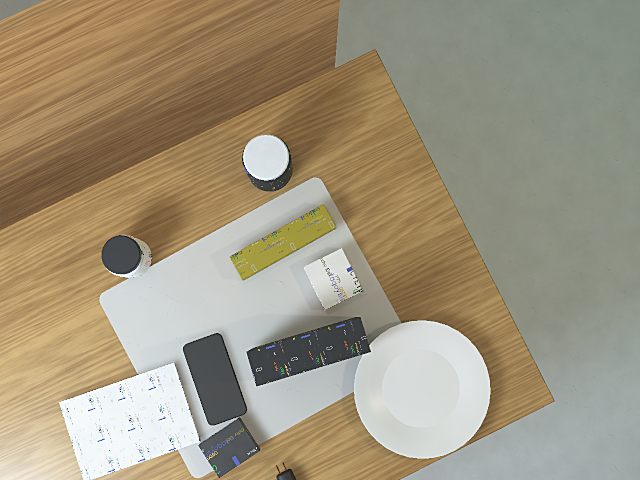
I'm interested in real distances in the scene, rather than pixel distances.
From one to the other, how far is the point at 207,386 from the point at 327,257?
1.053ft

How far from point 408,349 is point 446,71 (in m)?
1.19

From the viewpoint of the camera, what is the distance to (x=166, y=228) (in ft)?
5.17

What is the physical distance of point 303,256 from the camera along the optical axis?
61.75 inches

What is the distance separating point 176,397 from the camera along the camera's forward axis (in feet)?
5.03

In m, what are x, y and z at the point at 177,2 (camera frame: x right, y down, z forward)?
(-0.237, -0.395, 1.403)

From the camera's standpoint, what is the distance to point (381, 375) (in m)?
1.54

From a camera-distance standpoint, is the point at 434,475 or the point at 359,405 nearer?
the point at 359,405

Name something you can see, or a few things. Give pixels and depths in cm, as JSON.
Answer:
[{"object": "box", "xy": [283, 242], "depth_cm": 153.5}, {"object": "book", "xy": [129, 422], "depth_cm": 153.0}]

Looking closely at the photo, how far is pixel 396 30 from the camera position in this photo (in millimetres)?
2501

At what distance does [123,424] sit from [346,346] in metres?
0.45

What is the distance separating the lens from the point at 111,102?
1706 mm

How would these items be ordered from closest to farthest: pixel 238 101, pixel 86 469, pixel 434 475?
pixel 86 469 < pixel 238 101 < pixel 434 475

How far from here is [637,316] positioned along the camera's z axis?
243.2 centimetres

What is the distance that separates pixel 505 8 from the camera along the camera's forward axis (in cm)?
250.8

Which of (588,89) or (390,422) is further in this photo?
(588,89)

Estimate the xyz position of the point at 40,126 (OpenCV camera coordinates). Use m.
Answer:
(-0.545, -0.221, 1.648)

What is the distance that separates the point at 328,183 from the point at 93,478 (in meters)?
0.69
